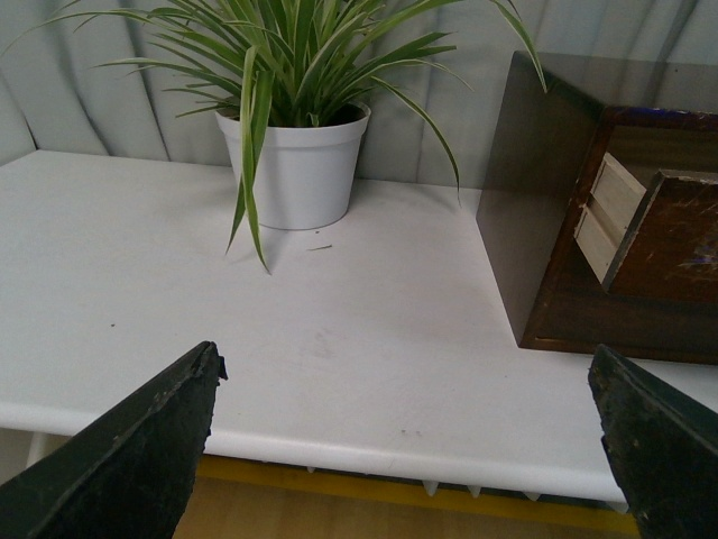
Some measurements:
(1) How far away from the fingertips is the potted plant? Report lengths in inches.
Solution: 17.4
